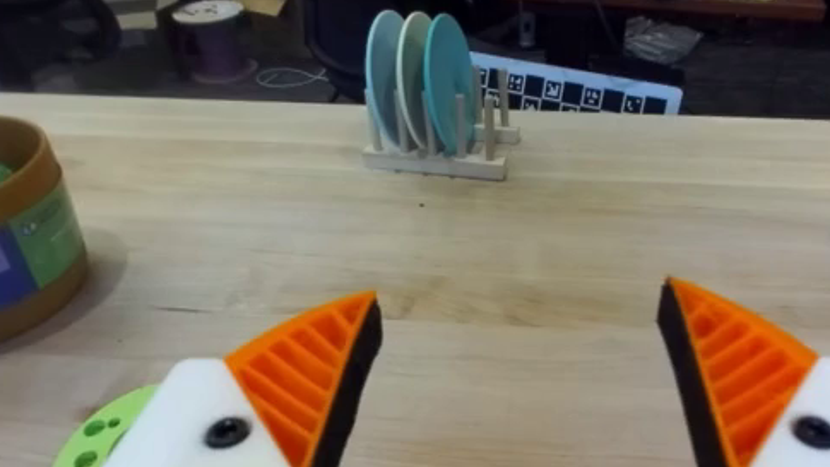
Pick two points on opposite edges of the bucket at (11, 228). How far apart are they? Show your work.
Physical size ≈ 14.3 cm
Edge pixels: (18, 120), (18, 334)
Size in pixels = 334 - 120 = 214 px
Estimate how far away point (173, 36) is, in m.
2.835
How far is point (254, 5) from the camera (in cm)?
290.2
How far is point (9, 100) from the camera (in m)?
0.659
